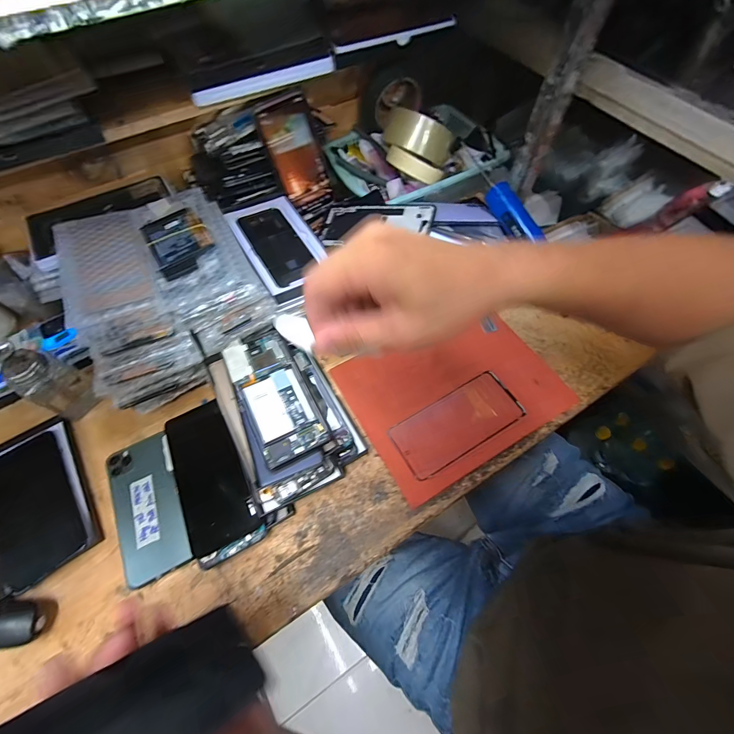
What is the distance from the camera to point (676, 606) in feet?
0.78

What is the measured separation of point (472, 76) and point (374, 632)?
1.03 meters

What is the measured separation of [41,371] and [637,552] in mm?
607

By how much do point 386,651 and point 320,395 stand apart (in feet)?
1.18

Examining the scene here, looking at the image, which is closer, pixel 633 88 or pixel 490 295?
pixel 490 295

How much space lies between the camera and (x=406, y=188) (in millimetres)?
598

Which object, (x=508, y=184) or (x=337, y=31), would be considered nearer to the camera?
(x=337, y=31)

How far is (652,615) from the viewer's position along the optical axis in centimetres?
25.1

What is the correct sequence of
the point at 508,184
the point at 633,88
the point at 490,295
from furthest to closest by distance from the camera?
the point at 508,184 > the point at 633,88 > the point at 490,295

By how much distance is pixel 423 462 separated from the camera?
0.42 meters

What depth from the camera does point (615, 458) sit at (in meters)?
0.90

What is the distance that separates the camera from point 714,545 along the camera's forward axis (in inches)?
9.19

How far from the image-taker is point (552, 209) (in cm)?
71.3

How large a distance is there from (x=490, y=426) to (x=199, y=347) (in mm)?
361

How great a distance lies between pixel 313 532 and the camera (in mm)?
386

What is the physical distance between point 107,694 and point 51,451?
0.27m

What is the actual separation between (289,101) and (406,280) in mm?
391

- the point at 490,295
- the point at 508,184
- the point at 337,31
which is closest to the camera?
the point at 490,295

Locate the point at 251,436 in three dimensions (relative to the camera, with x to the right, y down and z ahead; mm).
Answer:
(-126, 75, 384)

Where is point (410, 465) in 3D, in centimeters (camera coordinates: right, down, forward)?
(5.0, 11.4, 41.5)

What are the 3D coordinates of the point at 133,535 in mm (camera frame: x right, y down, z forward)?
(-252, 181, 379)

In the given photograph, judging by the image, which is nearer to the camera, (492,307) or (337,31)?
(492,307)

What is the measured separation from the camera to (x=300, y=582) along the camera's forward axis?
0.36 metres
